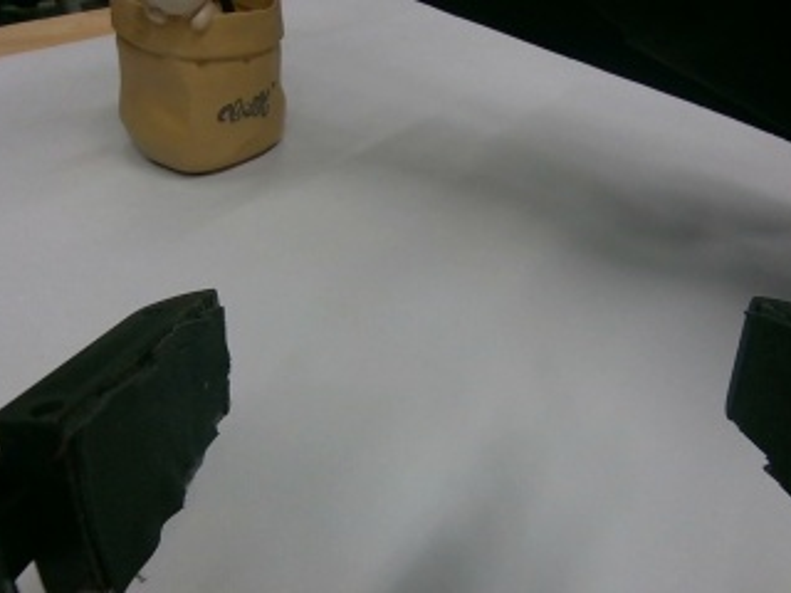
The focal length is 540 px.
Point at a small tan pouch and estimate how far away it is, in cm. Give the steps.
Position in the image: (198, 92)
Endpoints: (122, 86), (280, 86)
Size in pixels = 280 - 122 = 158 px
Physical size ≈ 7.5 cm
Depth = focal length * physical size / size in pixels = 540 * 7.5 / 158 = 25.6 cm
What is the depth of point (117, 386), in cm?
6.4
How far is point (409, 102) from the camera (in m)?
0.384
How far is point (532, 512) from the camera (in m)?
0.178
